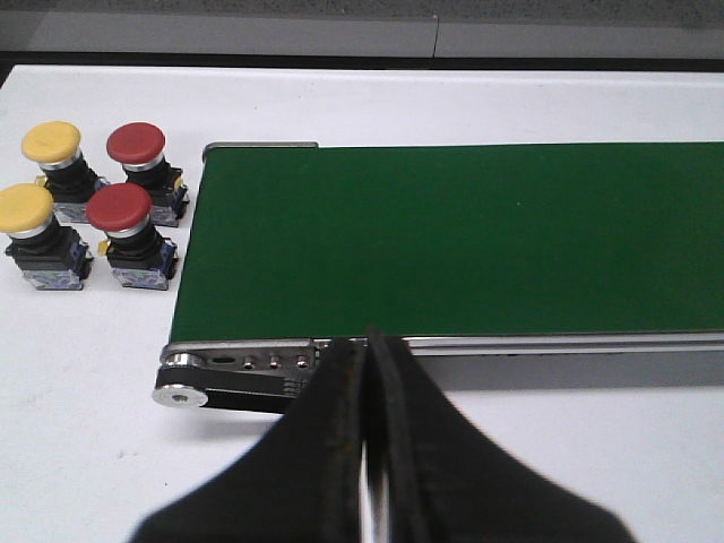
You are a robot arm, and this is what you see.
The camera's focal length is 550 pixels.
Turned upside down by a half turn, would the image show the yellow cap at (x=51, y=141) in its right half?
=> yes
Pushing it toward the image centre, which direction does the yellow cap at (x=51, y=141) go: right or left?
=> right
